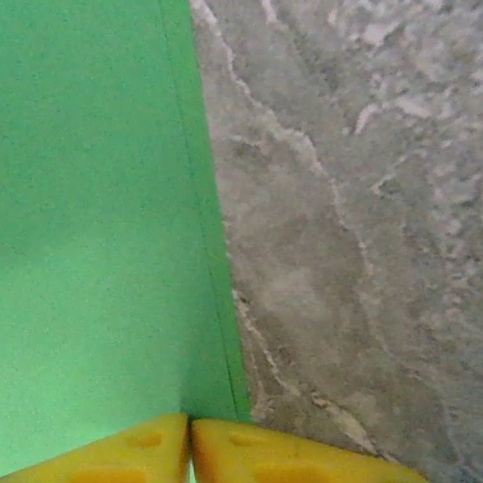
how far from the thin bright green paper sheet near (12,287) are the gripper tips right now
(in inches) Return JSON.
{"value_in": 1.8}

